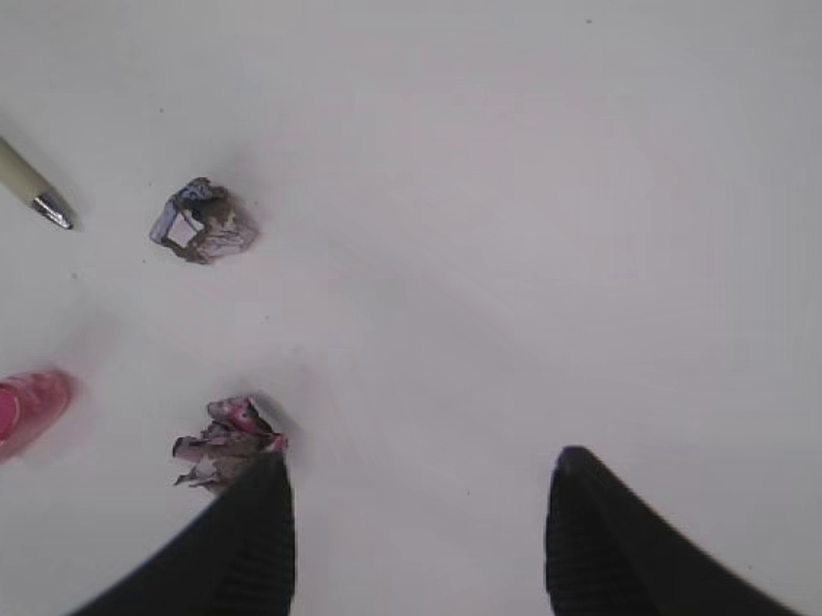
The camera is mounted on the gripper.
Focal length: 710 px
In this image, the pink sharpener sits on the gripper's left.
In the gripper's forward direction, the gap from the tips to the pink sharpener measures 13.0 centimetres.
